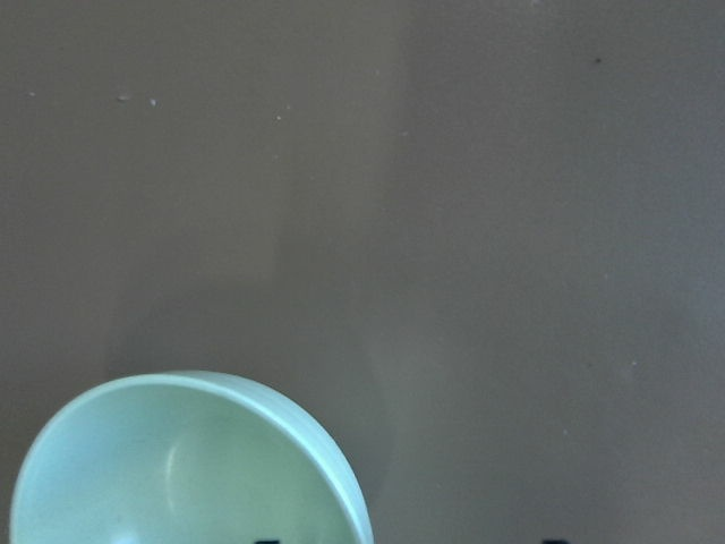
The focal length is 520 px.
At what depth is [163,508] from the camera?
0.22 meters

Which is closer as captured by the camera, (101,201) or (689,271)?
(689,271)

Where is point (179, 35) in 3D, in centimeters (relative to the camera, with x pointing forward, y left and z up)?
(21.9, 7.7, 9.8)

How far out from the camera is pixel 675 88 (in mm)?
180

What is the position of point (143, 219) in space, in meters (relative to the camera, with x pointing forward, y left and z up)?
(0.229, 0.096, 0.022)

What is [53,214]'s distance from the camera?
9.41 inches

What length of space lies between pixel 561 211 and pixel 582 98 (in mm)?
41

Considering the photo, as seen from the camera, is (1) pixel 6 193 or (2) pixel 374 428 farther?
(1) pixel 6 193

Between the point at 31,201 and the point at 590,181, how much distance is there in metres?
0.24

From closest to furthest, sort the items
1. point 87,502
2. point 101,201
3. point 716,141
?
point 716,141
point 87,502
point 101,201

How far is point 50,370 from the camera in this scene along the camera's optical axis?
0.25 metres

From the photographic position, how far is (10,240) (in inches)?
9.66

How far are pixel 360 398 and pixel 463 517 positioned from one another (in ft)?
0.20

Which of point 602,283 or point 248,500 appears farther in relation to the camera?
point 248,500

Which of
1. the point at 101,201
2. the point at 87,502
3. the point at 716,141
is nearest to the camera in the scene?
the point at 716,141

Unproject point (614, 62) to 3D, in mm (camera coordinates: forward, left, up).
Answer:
(184, -89, 73)

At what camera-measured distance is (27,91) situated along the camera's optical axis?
0.779 ft

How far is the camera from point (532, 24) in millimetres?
189

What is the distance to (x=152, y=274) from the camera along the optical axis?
23.0 centimetres

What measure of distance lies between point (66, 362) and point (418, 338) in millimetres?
165

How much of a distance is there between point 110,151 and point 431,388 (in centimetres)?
17.2

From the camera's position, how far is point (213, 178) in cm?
22.0

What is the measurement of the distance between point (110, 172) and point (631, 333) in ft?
0.73
